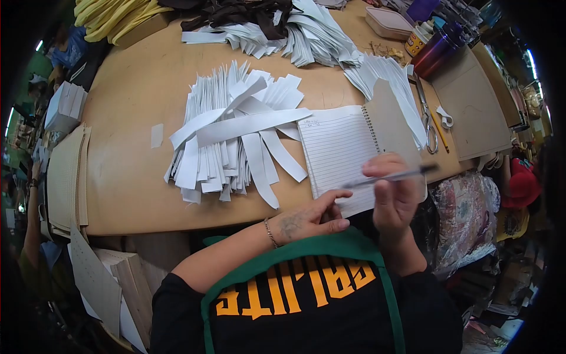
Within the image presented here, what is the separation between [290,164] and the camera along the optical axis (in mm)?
307

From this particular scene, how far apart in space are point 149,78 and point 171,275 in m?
0.469

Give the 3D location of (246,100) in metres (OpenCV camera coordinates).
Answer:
(-0.060, -0.139, 0.289)

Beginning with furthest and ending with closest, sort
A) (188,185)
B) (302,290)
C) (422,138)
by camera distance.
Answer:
(422,138) → (188,185) → (302,290)

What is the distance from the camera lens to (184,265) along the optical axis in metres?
0.224

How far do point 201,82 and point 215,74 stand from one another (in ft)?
0.107

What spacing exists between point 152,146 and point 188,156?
15.5 centimetres

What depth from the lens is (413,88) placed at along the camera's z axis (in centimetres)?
35.1

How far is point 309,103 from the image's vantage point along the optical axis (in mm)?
331

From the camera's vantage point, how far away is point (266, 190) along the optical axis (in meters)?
0.297

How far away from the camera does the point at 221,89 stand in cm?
28.6

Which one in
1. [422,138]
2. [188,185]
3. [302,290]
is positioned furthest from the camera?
[422,138]

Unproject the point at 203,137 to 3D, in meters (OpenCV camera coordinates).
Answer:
(-0.113, -0.063, 0.242)

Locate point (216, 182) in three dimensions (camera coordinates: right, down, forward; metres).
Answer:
(-0.096, 0.002, 0.257)

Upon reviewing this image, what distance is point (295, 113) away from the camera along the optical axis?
31.5 cm

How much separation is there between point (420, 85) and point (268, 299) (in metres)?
0.593

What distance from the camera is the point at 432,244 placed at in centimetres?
40.9

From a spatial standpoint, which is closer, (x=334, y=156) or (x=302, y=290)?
(x=302, y=290)

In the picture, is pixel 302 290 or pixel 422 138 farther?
pixel 422 138

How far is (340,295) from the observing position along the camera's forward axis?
166 millimetres

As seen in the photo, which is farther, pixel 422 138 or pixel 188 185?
pixel 422 138

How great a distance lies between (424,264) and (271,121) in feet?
1.229

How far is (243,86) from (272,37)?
0.495 ft
